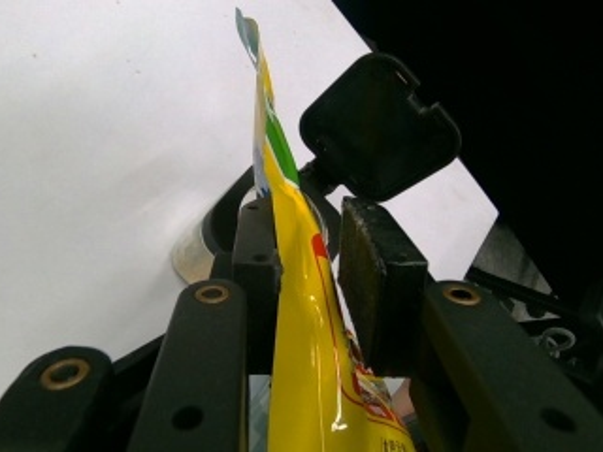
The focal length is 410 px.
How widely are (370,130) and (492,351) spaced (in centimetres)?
18.1

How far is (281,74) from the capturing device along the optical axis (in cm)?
38.2

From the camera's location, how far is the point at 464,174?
19.08 inches

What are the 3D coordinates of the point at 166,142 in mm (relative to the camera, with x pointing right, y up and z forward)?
(-101, 63, 299)

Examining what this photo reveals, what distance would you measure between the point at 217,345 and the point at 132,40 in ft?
1.044

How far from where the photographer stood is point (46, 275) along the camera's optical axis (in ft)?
0.759

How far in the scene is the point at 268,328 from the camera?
0.082 m

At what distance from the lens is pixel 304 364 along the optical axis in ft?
0.260

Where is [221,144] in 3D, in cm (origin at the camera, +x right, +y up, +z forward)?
(-6.5, 6.6, 32.4)

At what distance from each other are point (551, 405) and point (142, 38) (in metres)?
0.347

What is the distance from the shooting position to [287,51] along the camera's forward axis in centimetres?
39.4

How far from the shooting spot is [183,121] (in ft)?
1.023

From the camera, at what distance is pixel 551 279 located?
1.520m

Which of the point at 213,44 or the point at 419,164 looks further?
the point at 213,44

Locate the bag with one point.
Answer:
(294,311)

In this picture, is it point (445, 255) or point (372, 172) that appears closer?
point (372, 172)

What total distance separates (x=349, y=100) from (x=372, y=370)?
0.560 ft
